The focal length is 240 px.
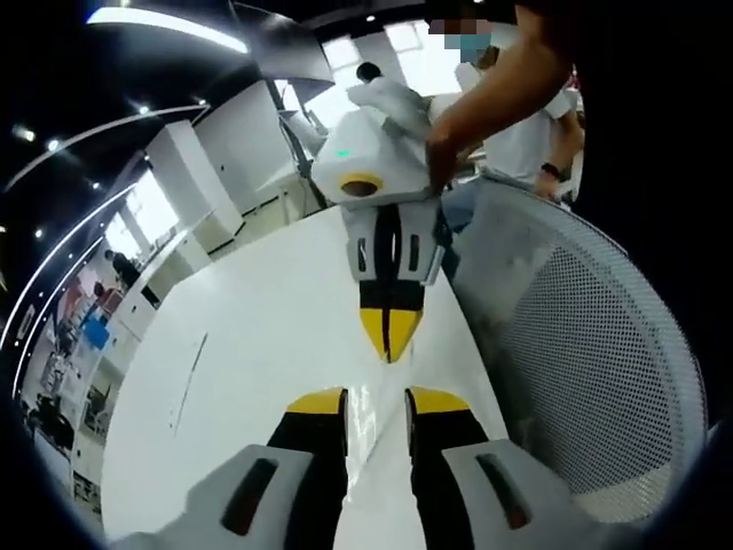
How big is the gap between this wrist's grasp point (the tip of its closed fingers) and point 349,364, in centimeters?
21.7

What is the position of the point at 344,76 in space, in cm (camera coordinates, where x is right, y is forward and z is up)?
(-50.2, 299.0, 330.0)

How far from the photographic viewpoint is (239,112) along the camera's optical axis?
10.675 feet

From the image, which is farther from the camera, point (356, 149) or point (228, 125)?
point (228, 125)

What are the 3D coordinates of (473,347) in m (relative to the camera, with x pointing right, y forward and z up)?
(0.124, 0.279, -0.089)

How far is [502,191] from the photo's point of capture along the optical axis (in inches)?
9.92

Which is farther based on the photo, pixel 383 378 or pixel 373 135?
pixel 383 378

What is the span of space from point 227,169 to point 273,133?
1167 mm

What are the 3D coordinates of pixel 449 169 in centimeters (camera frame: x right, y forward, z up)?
(7.1, 20.7, 10.2)

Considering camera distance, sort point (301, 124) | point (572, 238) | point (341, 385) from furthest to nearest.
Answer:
1. point (301, 124)
2. point (341, 385)
3. point (572, 238)

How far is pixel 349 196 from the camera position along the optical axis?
0.503 ft

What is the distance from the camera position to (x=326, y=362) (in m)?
0.341

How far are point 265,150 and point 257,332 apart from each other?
178.13 inches

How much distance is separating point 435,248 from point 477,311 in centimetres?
18.7

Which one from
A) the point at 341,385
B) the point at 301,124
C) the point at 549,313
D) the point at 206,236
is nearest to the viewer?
the point at 549,313

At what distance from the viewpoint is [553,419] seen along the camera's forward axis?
15.9 centimetres

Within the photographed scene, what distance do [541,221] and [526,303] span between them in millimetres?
89

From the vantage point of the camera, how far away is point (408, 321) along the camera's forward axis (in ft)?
0.600

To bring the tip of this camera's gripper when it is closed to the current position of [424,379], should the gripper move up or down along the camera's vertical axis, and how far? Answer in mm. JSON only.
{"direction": "down", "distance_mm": 75}

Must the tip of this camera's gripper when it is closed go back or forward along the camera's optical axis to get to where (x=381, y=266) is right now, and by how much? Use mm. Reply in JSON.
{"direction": "forward", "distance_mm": 73}

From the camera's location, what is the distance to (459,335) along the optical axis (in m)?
0.301

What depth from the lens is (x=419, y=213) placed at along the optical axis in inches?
6.81

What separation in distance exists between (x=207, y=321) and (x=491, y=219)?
0.702 meters

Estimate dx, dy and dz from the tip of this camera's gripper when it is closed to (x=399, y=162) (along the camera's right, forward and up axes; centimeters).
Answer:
(1.7, 0.5, 11.6)

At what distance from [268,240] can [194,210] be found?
11.906ft

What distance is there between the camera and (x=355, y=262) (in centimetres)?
20.1

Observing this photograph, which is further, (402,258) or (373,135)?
(402,258)
